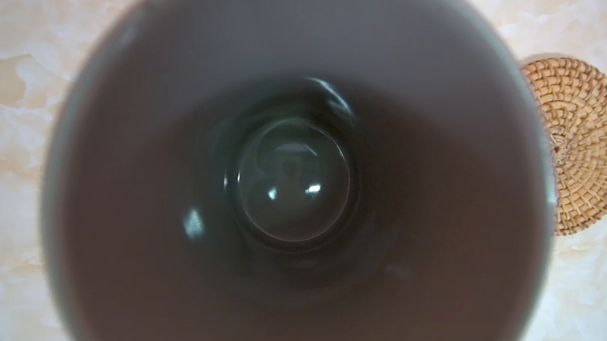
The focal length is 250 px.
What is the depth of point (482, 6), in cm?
16.3
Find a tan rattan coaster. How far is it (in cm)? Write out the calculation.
Location: (587, 113)
Edges: (570, 58), (602, 215)
Size in the image = √((602 − 570)² + (215 − 58)²) = 160 px
Physical size ≈ 9.9 cm
Depth = focal length × physical size / size in the image = 250 × 9.9 / 160 = 15.5 cm
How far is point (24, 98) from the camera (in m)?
0.148
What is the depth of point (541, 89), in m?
0.162
